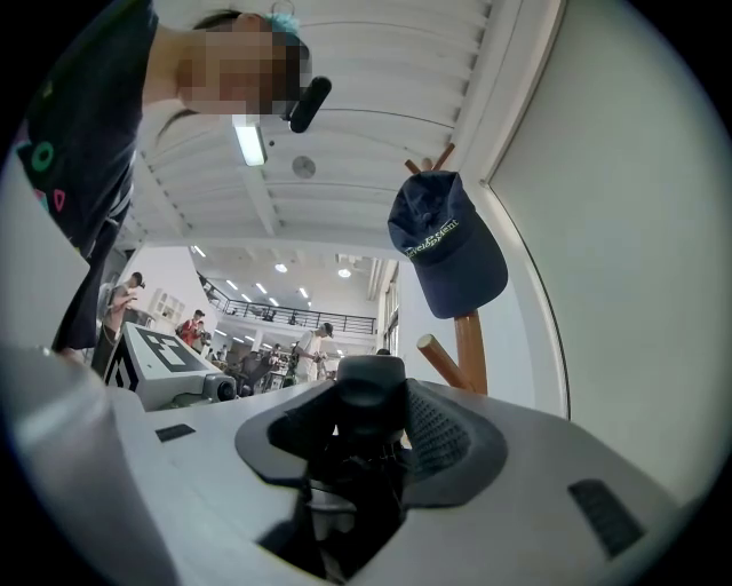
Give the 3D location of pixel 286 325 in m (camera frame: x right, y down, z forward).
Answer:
(-1.946, 0.748, 3.922)

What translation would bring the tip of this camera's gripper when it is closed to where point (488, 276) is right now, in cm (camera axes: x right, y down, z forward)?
(15.6, -7.5, 8.0)

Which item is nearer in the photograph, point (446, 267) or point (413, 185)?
point (446, 267)

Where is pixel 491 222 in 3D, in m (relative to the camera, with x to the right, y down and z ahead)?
(0.784, -0.456, 0.912)

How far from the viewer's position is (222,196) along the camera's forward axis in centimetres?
193.4

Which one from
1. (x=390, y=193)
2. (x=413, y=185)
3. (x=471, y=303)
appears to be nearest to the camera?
(x=471, y=303)

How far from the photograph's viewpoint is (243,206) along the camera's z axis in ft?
7.022

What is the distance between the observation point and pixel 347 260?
11.364ft

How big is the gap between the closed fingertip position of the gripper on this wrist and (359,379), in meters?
0.011

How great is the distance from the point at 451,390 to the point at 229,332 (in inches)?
205.36

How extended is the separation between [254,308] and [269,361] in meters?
1.653

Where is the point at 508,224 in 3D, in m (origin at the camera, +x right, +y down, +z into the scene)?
(0.942, -0.466, 0.921)

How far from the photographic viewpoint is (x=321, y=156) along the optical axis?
150.8cm

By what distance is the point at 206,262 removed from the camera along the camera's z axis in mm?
3383

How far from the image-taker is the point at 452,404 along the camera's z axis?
6.6cm

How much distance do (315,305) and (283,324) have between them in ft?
3.163

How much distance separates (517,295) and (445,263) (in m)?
0.740

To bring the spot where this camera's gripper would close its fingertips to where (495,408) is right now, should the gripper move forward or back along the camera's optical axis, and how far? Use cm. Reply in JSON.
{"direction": "back", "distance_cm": 5.0}

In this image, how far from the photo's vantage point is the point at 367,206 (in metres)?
2.087

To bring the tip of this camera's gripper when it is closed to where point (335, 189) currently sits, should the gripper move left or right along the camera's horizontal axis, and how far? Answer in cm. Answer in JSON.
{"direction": "left", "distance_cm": 37.3}

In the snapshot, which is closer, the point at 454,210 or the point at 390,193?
the point at 454,210

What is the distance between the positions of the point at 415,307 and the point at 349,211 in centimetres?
157.5

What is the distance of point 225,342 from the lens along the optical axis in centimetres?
362.9

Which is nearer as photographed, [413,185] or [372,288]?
[413,185]

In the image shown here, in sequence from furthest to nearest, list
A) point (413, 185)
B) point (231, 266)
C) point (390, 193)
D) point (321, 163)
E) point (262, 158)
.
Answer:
point (231, 266) > point (390, 193) > point (321, 163) > point (262, 158) > point (413, 185)

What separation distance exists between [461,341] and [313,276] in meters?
3.787

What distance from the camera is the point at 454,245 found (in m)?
0.205
